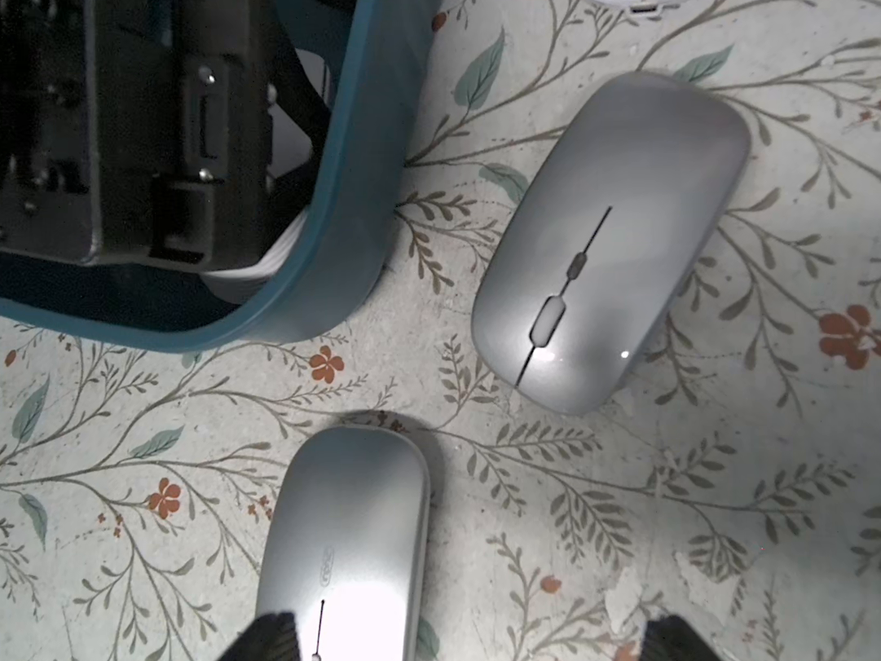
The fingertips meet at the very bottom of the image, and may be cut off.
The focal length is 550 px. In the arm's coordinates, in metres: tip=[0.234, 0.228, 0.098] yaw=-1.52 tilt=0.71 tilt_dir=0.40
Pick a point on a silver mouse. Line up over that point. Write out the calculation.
Silver mouse: pixel (341, 605)
Going straight down, the gripper lands at: (559, 553)
Gap right in the picture ≈ -0.067 m
Gap up in the picture ≈ -0.016 m
Picture right, in the arm's axes = (cos(yaw), sin(yaw)) = (cos(-1.52), sin(-1.52)) = (0.051, -0.999)
Picture up, in the arm's axes = (-sin(yaw), cos(yaw)) = (0.999, 0.051)
Move = gap right * picture right + gap up * picture up = -0.067 * (0.051, -0.999) + (-0.016) * (0.999, 0.051) = (-0.019, 0.066) m
Target = tip + move = (0.234, 0.228) + (-0.019, 0.066) = (0.215, 0.294) m
Length of the move = sqrt((-0.019)^2 + 0.066^2) = 0.069 m
Lined up already (within 0.02 m)? 0.069 >= 0.02, so no
